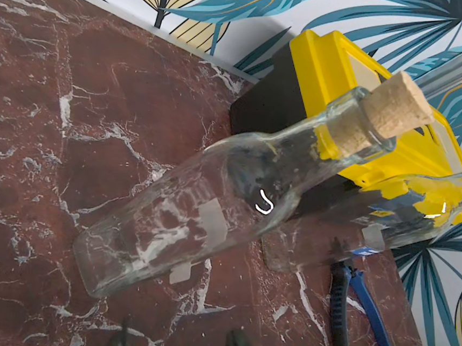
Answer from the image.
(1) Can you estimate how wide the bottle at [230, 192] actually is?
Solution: 5 cm.
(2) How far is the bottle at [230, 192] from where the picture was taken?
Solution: 19 cm.
